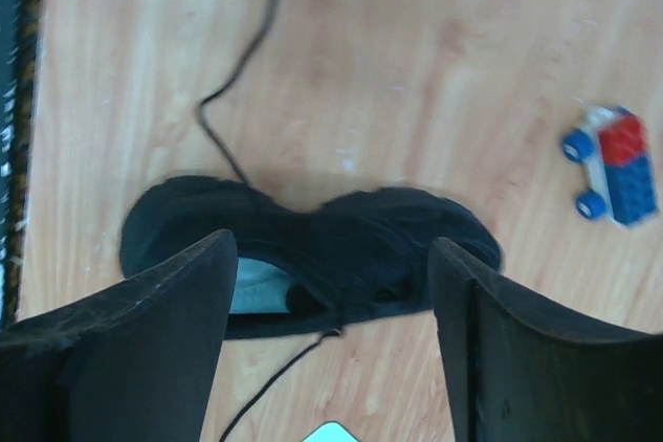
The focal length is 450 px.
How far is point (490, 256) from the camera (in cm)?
34.4
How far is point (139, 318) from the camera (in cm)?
8.1
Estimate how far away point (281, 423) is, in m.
0.407
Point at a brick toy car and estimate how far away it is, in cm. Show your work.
Location: (603, 144)
Edge pixels: (595, 106), (621, 224)
Apparent span = sqrt((621 - 595)^2 + (224 - 106)^2) = 121 px
Actual span: about 11.0 cm
Depth = focal length * actual span / apparent span = 450 * 11.0 / 121 = 40.9 cm
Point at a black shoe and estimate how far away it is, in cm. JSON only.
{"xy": [332, 261], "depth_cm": 26.6}
